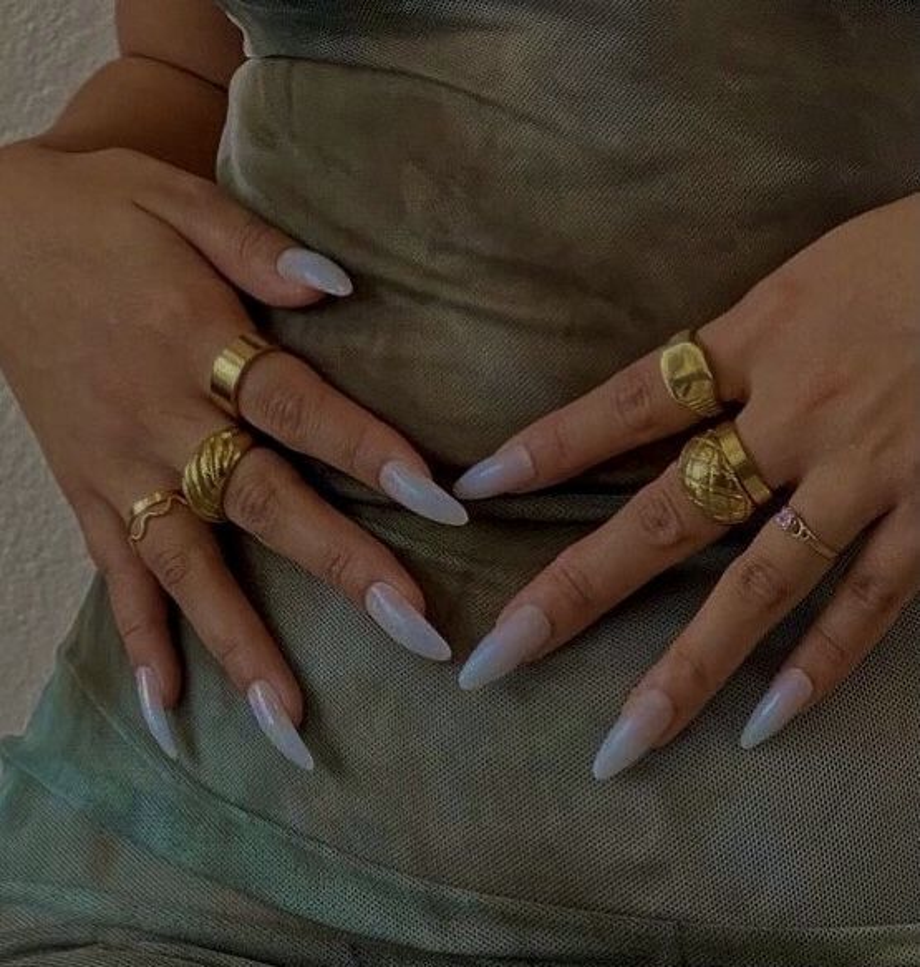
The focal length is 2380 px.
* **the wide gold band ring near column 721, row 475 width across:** 0.9 in.
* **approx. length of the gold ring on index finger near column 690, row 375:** 0.8 in.
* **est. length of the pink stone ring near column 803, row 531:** 0.7 in.
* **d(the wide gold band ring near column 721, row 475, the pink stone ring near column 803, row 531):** 0.9 in.
